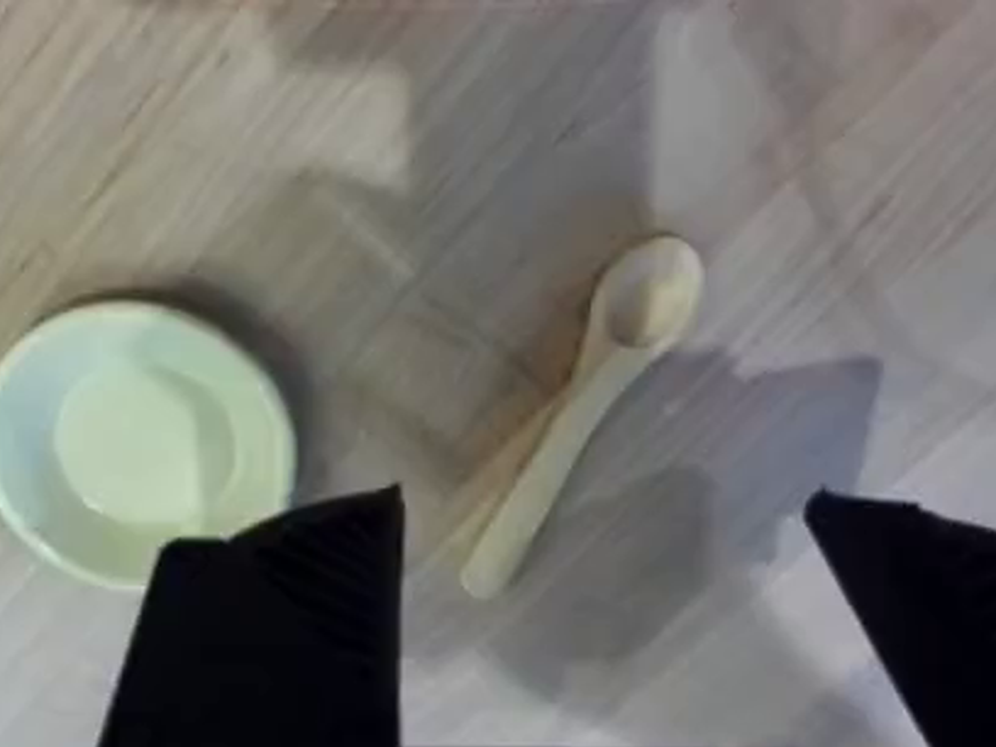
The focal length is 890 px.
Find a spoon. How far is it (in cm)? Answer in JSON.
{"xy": [650, 281], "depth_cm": 22.6}
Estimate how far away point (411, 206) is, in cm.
22.0
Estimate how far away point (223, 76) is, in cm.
20.6
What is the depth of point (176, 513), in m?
0.243
